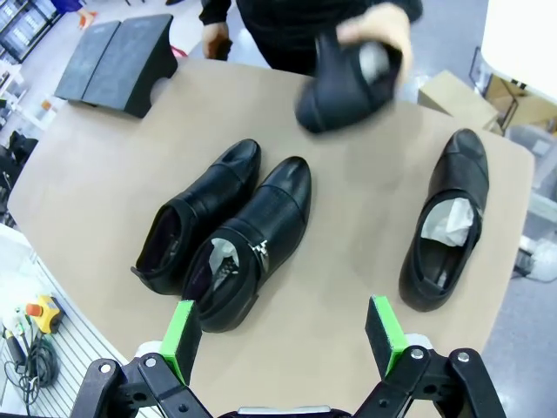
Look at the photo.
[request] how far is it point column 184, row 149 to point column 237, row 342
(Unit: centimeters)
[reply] 36.0 cm
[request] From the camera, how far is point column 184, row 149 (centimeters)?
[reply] 57.0 cm
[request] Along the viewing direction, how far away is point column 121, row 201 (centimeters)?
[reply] 57.0 cm
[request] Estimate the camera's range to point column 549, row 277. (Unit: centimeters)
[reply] 106.0 cm
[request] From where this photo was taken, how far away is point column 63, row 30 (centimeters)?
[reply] 365.3 cm
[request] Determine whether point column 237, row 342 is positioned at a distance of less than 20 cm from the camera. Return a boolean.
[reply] false
